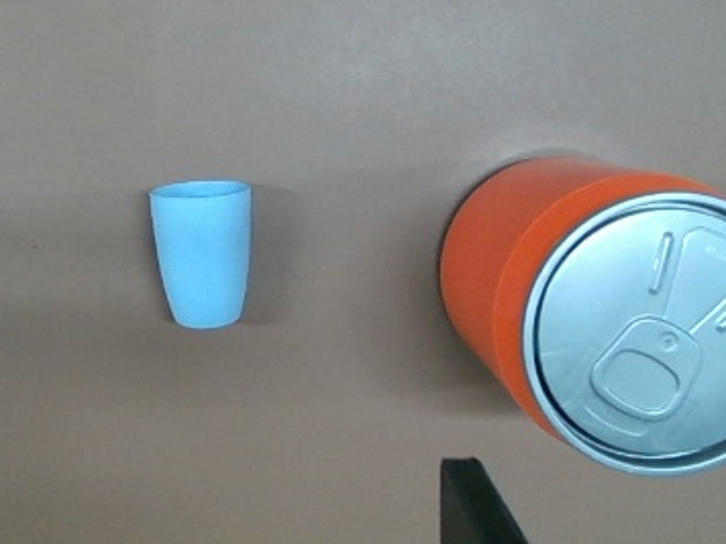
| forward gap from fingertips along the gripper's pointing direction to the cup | 432 mm |
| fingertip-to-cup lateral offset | 30 mm left |
